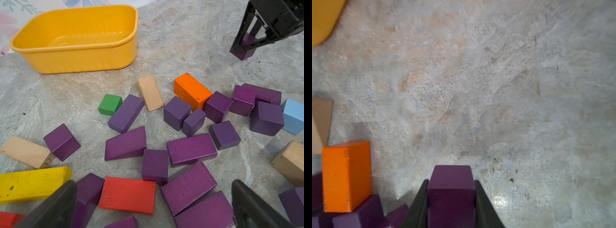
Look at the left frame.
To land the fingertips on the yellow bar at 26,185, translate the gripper fifteen centimetres left, nine centimetres down and six centimetres forward.
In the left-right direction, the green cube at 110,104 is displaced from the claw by seven centimetres left.
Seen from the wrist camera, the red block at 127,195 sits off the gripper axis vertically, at eight centimetres down.
